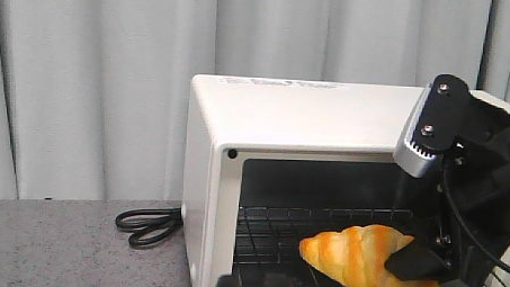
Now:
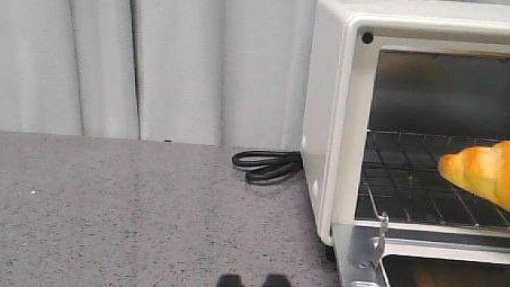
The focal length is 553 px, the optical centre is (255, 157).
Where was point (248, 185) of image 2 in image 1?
[131, 250]
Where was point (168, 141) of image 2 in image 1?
[48, 199]
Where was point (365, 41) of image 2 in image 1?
[230, 156]
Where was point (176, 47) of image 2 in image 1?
[52, 110]
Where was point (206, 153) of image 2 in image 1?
[89, 212]
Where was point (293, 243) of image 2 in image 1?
out of view
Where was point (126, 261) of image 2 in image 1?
out of view
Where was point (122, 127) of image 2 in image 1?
out of view
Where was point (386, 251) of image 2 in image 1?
out of view
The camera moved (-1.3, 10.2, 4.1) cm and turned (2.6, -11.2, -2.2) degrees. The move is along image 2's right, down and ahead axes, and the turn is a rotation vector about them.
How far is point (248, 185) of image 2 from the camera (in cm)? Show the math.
Match in image 1: (131, 250)
Lens distortion: small
With the camera's turn undone = (131, 250) rotated by (-2.6, 11.2, 2.2) degrees = (237, 271)
Shift in y = 271 − 185 = 86 px
Pixels from centre = 271 − 157 = 114 px
Depth = (focal length × move down − pixels from centre × move ahead) ÷ shift = (553 × 10.2 − 114 × 4.1) ÷ 86 = (5640.6 − 467.4) ÷ 86 = 5173.2 ÷ 86 = 60.2 cm
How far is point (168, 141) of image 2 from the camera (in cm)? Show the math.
Match in image 1: (48, 199)
Lens distortion: small
With the camera's turn undone = (48, 199) rotated by (-2.6, 11.2, 2.2) degrees = (162, 216)
Shift in y = 216 − 141 = 75 px
Pixels from centre = 216 − 157 = 59 px
Depth = (focal length × move down − pixels from centre × move ahead) ÷ shift = (553 × 10.2 − 59 × 4.1) ÷ 75 = (5640.6 − 241.9) ÷ 75 = 5398.7 ÷ 75 = 72.0 cm
